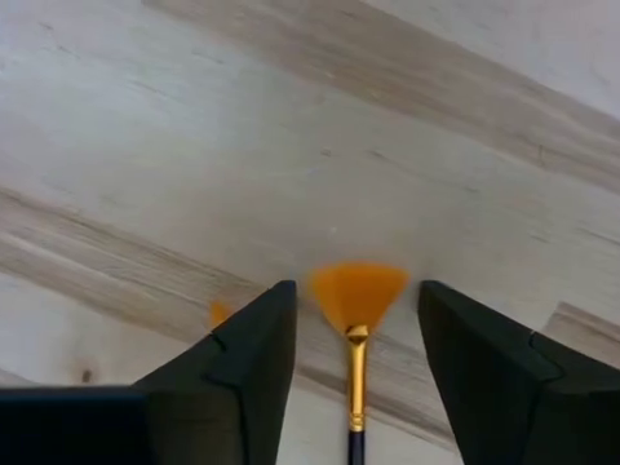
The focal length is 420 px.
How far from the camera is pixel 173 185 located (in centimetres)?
10.4

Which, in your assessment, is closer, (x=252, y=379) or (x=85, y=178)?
(x=252, y=379)

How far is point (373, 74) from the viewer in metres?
0.092

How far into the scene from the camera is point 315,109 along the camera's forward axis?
9.6 centimetres

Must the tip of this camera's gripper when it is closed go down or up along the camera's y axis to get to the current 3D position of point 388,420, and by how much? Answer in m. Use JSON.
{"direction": "down", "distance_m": 0.035}

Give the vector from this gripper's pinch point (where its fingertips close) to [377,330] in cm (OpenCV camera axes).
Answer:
(0.3, 0.8, 0.1)

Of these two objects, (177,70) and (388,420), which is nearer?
(177,70)

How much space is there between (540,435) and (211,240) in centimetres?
8.1

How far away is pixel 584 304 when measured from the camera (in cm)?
10.2

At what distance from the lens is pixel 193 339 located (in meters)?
0.116

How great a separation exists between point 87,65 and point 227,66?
0.033 metres

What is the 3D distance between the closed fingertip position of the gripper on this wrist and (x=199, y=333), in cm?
4.7

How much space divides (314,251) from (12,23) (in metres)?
0.087

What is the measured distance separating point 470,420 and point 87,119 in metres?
0.107

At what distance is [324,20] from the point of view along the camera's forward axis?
0.090 meters

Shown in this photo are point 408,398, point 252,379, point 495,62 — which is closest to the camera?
point 252,379

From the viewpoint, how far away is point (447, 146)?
0.095 meters

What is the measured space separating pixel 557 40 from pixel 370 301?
7.3 centimetres

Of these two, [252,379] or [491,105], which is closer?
[252,379]

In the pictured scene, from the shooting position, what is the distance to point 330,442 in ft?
0.398

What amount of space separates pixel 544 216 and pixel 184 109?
8.9cm

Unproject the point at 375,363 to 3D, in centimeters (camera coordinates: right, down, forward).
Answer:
(1.8, 3.5, 11.3)

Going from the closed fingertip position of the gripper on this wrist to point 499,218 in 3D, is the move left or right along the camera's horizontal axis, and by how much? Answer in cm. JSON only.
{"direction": "right", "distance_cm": 3.0}

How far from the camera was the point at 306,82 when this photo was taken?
0.094 meters

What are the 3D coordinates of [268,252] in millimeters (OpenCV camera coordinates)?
(-10, 5, 107)

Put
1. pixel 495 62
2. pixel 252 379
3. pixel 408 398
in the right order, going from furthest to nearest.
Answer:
1. pixel 408 398
2. pixel 495 62
3. pixel 252 379

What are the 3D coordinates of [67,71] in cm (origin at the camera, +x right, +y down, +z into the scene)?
(-5.6, -3.7, 9.9)
